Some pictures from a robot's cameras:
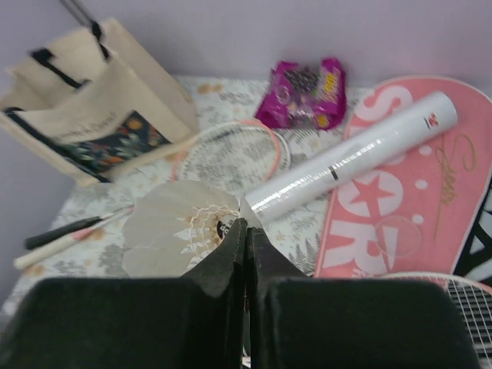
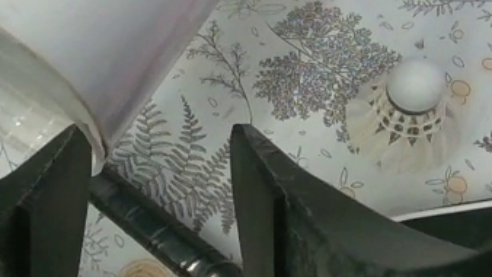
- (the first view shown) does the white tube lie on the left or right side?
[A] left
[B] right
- B
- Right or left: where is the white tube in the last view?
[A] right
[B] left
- B
